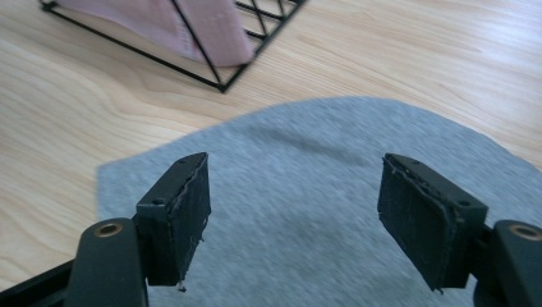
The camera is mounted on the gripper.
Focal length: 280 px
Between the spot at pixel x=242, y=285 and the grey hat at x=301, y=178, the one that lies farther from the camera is the grey hat at x=301, y=178.
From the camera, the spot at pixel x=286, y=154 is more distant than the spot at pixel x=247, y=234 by 0.025 meters.
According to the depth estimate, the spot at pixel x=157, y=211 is 0.066 meters from the camera.
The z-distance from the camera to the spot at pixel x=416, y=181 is 0.083 meters.
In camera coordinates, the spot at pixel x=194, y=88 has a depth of 0.200 meters.
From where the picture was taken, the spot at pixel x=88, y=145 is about 0.173 meters away.
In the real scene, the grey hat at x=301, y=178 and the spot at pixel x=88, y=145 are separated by 0.134 meters, point to point.
